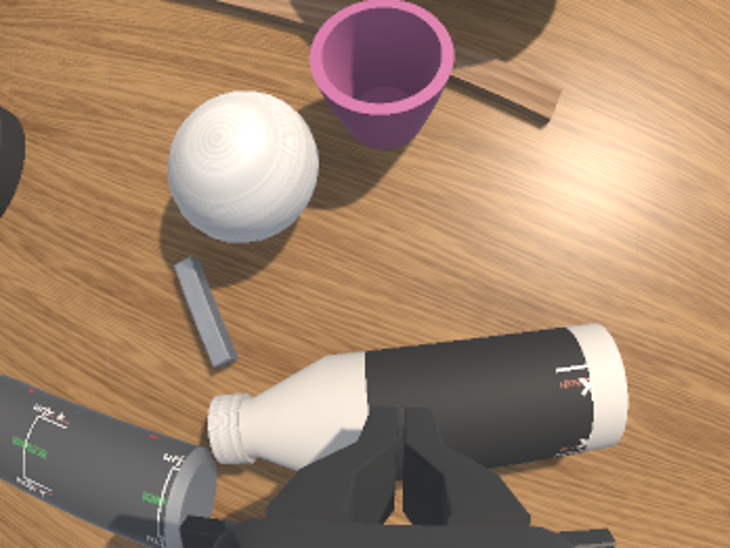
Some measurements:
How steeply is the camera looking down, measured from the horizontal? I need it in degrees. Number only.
81
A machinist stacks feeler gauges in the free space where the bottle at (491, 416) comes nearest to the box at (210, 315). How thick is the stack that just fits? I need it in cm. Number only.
1.7
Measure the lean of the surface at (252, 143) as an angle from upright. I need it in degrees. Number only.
66
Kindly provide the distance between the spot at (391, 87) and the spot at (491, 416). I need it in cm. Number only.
17.1
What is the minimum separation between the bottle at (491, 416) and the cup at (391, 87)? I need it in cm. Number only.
9.1
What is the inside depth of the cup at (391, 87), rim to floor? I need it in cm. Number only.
5.6
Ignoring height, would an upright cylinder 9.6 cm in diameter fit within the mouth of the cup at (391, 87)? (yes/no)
No.
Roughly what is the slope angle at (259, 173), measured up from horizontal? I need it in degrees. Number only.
38
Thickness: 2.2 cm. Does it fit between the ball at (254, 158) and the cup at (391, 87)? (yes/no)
No.
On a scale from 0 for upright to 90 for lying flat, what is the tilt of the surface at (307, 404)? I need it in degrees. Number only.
56
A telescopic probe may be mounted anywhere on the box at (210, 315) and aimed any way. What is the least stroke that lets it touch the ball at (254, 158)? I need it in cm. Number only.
1.8
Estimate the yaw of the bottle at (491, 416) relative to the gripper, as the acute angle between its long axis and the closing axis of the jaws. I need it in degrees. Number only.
9
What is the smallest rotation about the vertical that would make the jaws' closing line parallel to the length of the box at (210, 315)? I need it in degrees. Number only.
63
